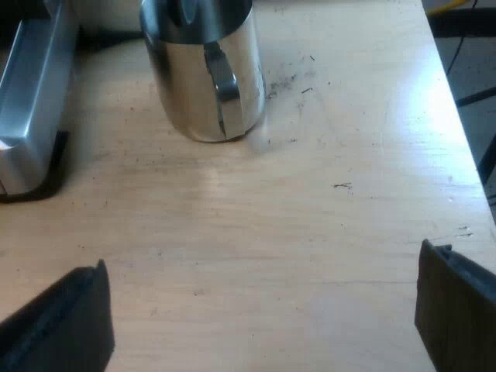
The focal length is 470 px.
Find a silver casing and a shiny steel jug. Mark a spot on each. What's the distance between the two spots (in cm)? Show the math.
Silver casing: at (31, 93), depth ≈ 31.6 cm
Shiny steel jug: at (204, 70), depth ≈ 28.8 cm
Gap in the image plane ≈ 11.8 cm
Depth gap = 31.6 − 28.8 = 2.8 cm
Total distance = √(gap in the image plane² + depth gap²) = √(11.8² + 2.8²) = 12.1 cm
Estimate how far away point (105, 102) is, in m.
0.39
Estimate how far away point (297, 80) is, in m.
0.38
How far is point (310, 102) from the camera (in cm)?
36.9
